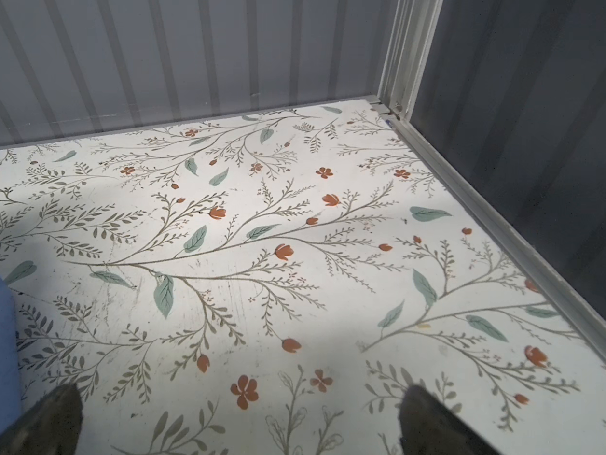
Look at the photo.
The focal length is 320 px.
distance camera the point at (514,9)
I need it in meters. It's about 0.326 meters away.
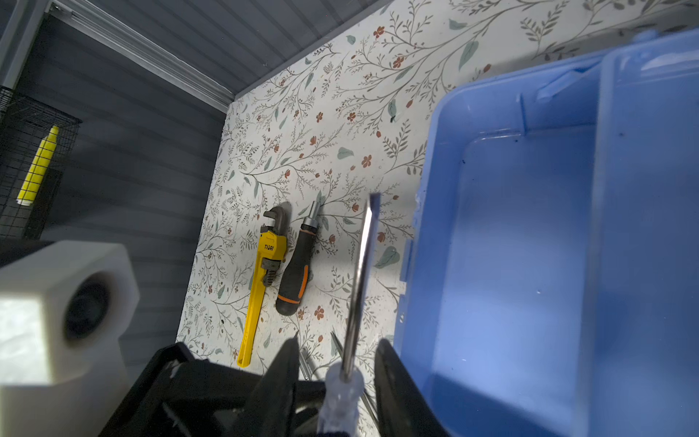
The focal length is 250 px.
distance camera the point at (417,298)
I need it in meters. It's about 0.192 meters away.
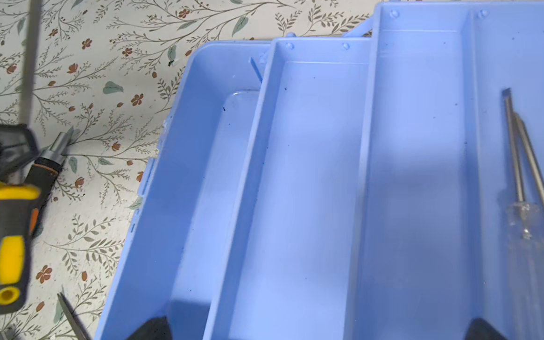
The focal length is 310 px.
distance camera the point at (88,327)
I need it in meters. It's about 0.332 meters away.
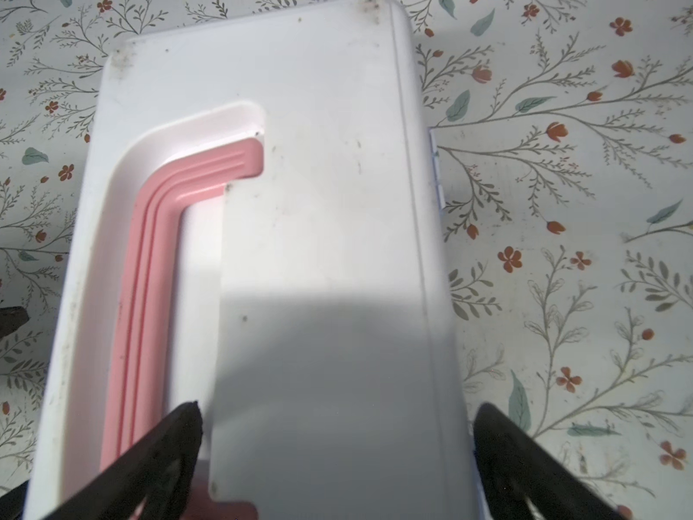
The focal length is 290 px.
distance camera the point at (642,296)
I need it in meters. It's about 0.200 meters away.
